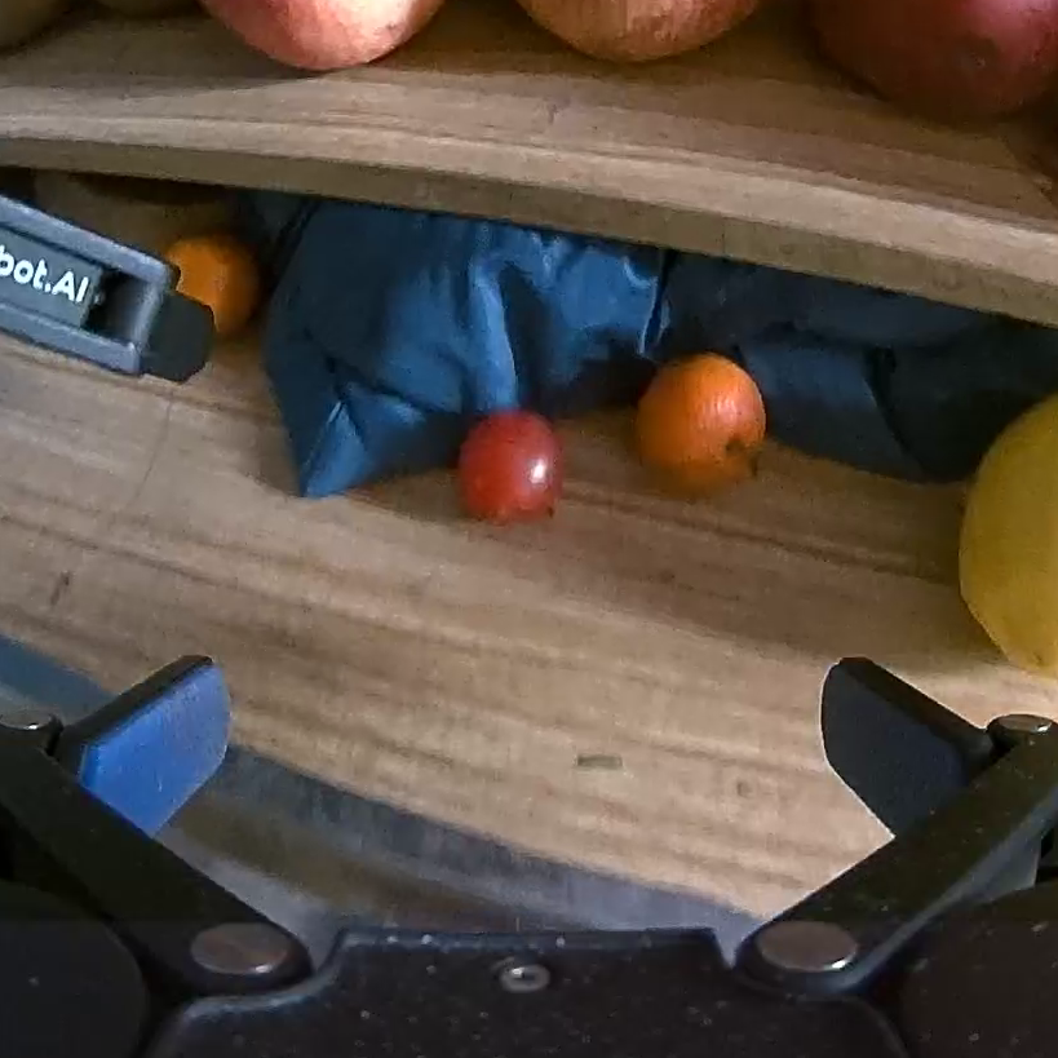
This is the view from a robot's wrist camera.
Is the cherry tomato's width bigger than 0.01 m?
Yes

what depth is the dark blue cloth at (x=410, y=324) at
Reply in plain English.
0.218 m or so.

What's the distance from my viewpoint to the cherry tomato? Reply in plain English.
Approximately 0.211 m.

